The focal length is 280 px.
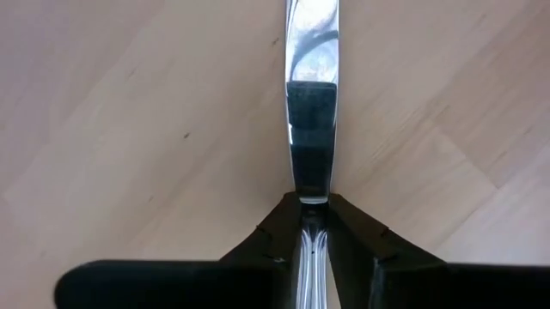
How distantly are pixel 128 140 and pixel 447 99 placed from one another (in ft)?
0.379

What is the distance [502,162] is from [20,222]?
0.182 meters

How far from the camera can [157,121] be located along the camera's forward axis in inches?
3.86

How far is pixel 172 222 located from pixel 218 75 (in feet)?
0.186

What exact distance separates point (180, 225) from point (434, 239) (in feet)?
0.323

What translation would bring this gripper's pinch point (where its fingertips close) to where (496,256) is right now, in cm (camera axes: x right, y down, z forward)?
(7.8, 2.1, 0.1)

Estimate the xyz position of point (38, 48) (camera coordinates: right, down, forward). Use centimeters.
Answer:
(-8.1, -3.7, 9.3)

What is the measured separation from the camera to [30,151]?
0.323 feet

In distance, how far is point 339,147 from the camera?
0.333ft

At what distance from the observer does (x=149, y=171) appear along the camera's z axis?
10.1 cm

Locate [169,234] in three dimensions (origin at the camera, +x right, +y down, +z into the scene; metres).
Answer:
(-0.041, 0.029, 0.105)

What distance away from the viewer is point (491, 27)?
3.79 inches

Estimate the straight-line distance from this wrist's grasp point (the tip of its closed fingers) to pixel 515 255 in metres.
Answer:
0.088

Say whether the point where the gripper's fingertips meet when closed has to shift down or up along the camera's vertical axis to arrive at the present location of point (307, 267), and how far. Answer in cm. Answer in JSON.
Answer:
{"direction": "down", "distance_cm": 2.3}

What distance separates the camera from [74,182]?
0.101 m

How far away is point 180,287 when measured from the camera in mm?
35

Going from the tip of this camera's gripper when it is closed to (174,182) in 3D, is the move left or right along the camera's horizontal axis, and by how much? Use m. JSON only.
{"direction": "left", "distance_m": 0.048}

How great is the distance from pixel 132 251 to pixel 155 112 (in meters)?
0.054

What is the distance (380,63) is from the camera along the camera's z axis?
0.319 ft

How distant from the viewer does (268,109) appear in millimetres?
98

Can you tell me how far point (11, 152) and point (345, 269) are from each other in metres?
0.120

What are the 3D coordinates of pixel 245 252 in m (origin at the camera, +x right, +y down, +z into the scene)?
(-0.007, 0.021, 0.062)
